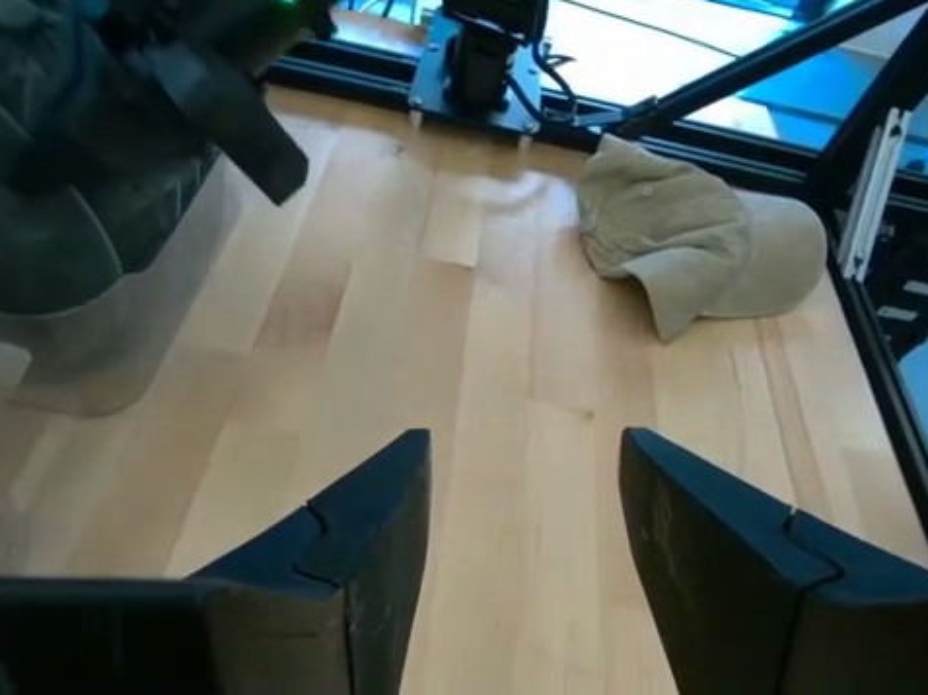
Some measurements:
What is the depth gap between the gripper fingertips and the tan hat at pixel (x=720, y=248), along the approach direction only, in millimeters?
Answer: 400
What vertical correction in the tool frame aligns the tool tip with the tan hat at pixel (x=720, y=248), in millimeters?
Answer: down 38
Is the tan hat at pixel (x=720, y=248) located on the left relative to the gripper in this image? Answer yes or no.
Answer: no
